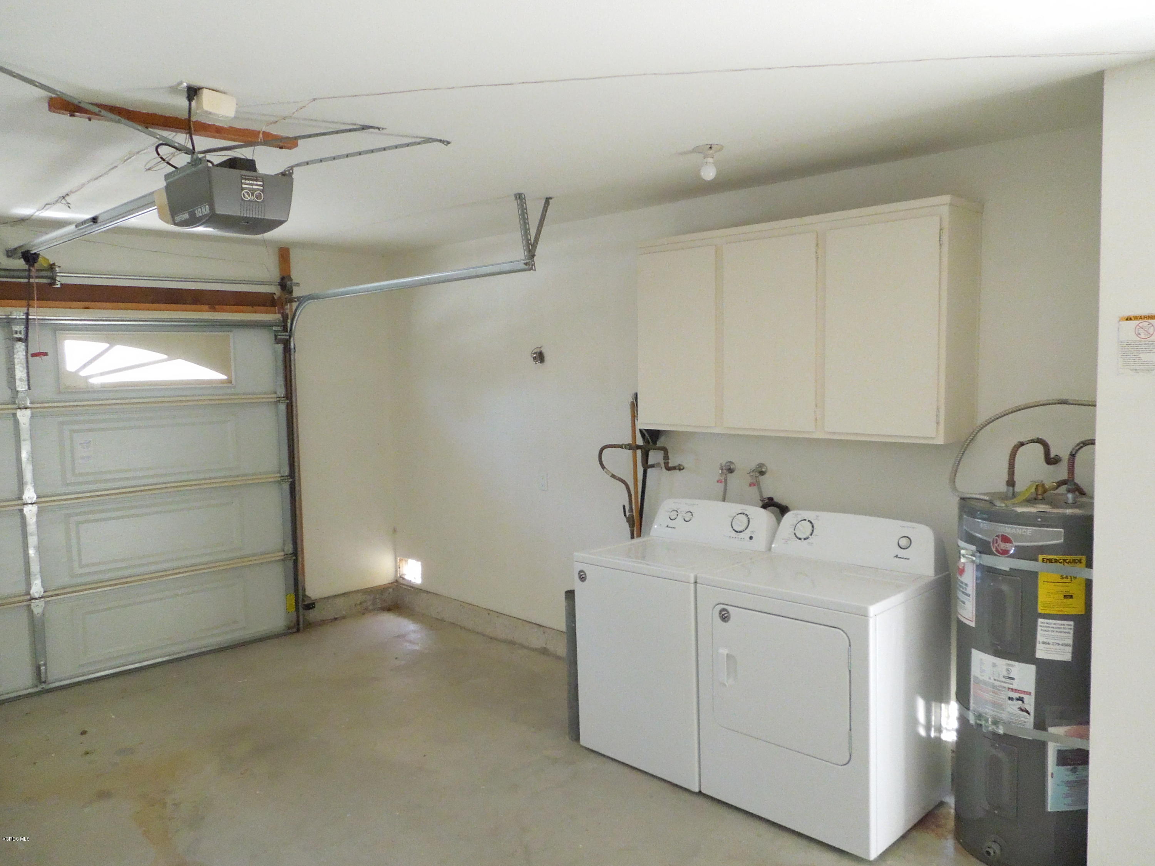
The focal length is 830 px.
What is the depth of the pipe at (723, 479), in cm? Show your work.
Opposite edges: (733, 461), (721, 499)
True span: about 20.5 cm
Apparent span = sqrt((733 - 721)^2 + (499 - 461)^2) = 40 px
Distance from the camera = focal length * true span / apparent span = 830 * 20.5 / 40 = 425.4 cm
